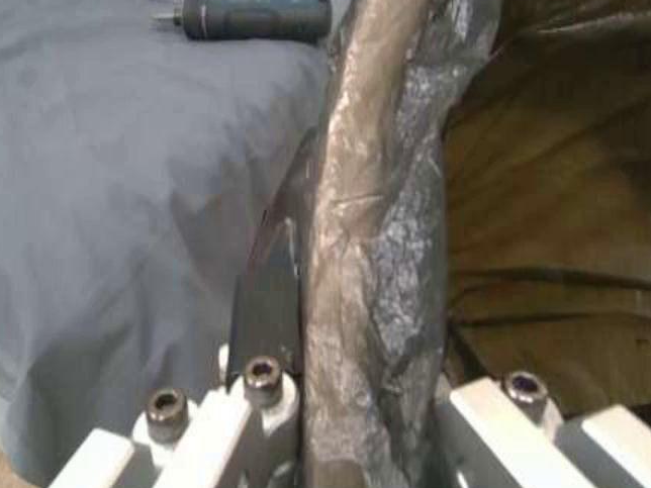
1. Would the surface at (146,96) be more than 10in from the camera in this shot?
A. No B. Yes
B.
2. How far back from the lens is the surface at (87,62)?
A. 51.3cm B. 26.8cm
A.
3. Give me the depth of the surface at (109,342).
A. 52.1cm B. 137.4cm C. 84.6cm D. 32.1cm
D.
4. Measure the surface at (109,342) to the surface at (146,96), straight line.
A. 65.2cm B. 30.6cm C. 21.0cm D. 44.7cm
C.
